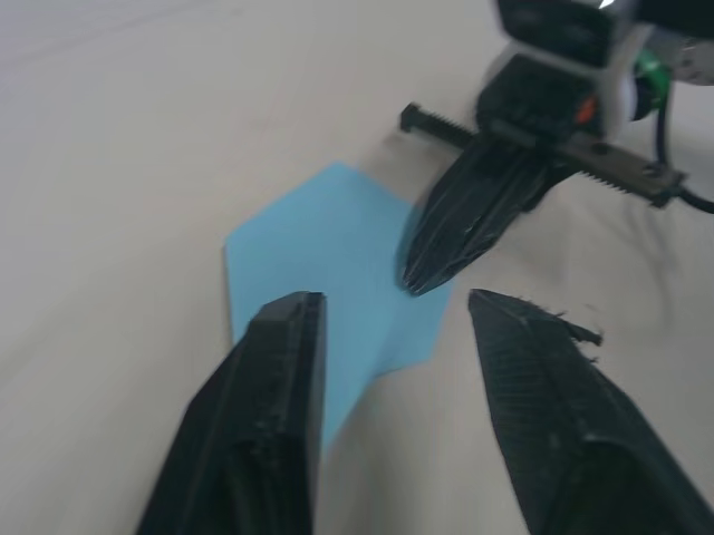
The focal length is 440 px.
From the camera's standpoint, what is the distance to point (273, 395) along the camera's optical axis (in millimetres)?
60

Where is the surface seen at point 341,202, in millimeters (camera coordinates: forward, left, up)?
(195, 7, 29)

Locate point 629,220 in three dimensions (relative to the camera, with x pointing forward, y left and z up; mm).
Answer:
(226, -142, 24)

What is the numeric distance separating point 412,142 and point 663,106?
0.12 meters

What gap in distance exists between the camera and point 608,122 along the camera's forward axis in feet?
0.56

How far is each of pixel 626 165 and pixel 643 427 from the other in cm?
12.9

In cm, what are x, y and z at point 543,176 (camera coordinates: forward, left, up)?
(17.3, -7.4, 3.6)

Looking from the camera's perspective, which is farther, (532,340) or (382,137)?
(382,137)

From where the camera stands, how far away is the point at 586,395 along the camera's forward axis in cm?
6.2

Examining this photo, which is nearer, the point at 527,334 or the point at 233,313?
the point at 527,334

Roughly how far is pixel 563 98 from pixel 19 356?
0.21 m

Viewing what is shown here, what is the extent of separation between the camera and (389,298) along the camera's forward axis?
16.6cm

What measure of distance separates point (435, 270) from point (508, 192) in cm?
4.2

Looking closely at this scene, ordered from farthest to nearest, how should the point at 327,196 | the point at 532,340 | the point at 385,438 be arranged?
the point at 327,196 > the point at 385,438 > the point at 532,340

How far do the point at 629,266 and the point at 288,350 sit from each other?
0.653 feet

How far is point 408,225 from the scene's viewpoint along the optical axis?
0.627 feet

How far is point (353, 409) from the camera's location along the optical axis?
0.14 m

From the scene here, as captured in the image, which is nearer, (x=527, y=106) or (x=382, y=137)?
(x=527, y=106)

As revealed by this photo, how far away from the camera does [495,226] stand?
0.16 metres

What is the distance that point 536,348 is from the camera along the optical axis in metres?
0.07

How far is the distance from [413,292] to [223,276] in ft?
0.24

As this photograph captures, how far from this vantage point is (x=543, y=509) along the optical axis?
2.48 inches

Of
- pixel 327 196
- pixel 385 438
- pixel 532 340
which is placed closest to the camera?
pixel 532 340
